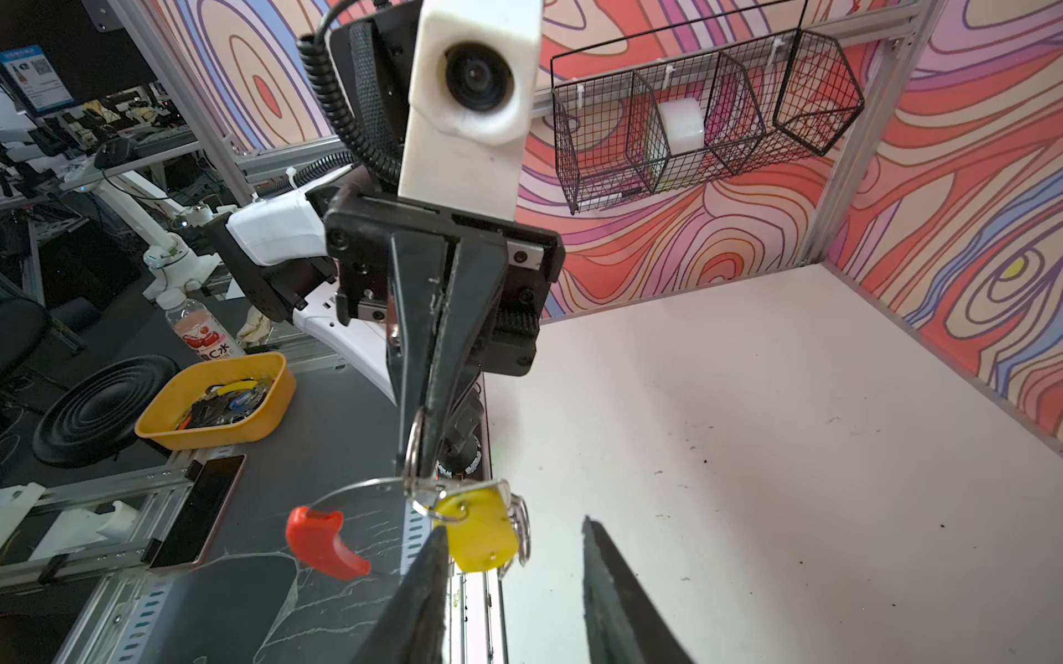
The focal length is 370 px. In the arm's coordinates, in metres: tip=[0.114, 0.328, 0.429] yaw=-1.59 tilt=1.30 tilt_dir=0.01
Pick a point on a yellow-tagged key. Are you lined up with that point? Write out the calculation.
Yellow-tagged key: pixel (480, 532)
Where the gripper would land, going straight down: below the picture
Error right in the picture ≈ -0.010 m
Error up in the picture ≈ 0.012 m
Picture right, in the arm's axes = (cos(yaw), sin(yaw)) = (cos(-1.59), sin(-1.59)) = (-0.019, -1.000)
Picture up, in the arm's axes = (-sin(yaw), cos(yaw)) = (1.000, -0.019)
Move = error right × picture right + error up × picture up = -0.010 × (-0.019, -1.000) + 0.012 × (1.000, -0.019) = (0.012, 0.010) m
Goal = tip + move = (0.114, 0.328) + (0.012, 0.010) = (0.126, 0.338) m
Length of the move = √(0.012² + 0.010²) = 0.016 m
Lined up (within 0.02 m)? 0.016 < 0.02, so yes
